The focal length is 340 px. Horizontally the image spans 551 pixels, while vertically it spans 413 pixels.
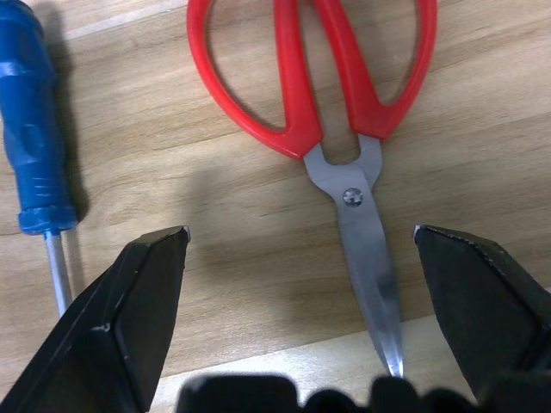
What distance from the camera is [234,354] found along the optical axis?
0.120 meters

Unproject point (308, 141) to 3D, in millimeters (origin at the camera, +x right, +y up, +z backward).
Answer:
(12, 24, -120)

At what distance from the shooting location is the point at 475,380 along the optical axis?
0.075m

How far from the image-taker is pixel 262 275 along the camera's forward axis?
121mm

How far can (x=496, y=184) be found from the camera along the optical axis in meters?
0.116

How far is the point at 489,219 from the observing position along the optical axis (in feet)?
0.378

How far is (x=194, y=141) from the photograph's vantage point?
0.427 ft

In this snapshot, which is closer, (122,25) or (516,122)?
(516,122)

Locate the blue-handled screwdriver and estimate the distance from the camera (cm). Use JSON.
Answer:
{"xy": [34, 146], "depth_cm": 11.9}

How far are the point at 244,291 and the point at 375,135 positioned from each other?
7.2 cm

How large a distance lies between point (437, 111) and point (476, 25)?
36 millimetres

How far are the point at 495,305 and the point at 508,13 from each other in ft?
0.372

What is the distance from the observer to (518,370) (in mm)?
64

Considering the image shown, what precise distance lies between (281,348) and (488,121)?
0.109 m

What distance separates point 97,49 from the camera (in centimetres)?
14.0

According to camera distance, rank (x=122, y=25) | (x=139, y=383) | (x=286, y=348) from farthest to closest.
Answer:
(x=122, y=25)
(x=286, y=348)
(x=139, y=383)

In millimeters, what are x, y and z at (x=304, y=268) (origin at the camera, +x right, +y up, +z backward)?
(10, -21, -119)

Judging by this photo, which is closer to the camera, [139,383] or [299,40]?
[139,383]
